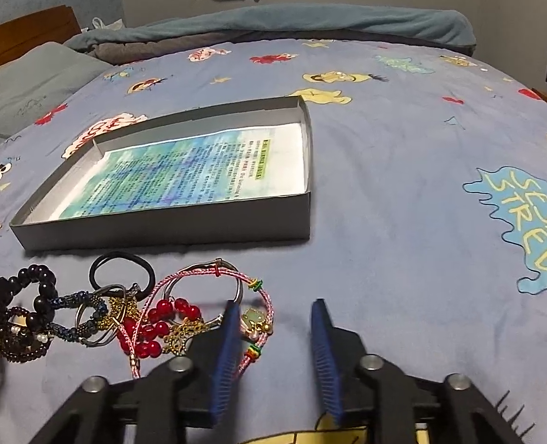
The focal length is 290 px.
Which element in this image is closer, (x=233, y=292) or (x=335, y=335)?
(x=335, y=335)

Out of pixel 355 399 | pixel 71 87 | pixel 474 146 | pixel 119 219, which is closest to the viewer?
pixel 355 399

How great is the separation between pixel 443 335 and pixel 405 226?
8.3cm

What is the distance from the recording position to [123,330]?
0.140 meters

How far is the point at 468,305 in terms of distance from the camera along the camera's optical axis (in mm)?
134

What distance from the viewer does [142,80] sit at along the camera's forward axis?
2.274ft

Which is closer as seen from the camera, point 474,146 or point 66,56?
point 474,146

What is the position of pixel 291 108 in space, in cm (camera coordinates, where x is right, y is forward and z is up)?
(2.1, 31.1, 12.8)

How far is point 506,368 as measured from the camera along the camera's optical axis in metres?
0.100

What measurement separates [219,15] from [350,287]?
1.224 metres

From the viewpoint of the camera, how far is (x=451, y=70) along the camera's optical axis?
558mm

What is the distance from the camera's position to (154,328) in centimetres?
14.1

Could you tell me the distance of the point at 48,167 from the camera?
366mm

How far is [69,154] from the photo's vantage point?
0.388 meters

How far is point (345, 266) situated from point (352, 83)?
1.319 ft

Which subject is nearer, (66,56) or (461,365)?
(461,365)

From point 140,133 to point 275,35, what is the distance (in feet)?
2.947

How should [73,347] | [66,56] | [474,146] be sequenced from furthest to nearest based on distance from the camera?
[66,56] → [474,146] → [73,347]

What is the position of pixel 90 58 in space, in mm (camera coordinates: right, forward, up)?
(-807, 950, 744)

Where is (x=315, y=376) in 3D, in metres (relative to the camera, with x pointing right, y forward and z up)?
(0.019, 0.119, -0.071)

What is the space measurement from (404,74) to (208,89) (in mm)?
397

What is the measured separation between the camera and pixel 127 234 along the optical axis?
0.190 meters

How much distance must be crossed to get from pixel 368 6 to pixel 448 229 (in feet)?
3.855
